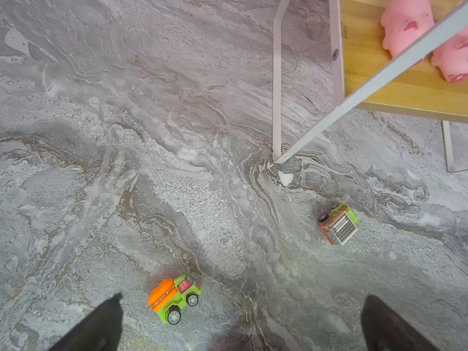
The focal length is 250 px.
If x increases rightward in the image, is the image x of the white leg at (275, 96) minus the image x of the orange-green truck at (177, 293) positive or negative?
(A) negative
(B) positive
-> (B) positive
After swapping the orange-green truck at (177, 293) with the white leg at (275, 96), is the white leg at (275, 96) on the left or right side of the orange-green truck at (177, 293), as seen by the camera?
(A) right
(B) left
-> (B) left
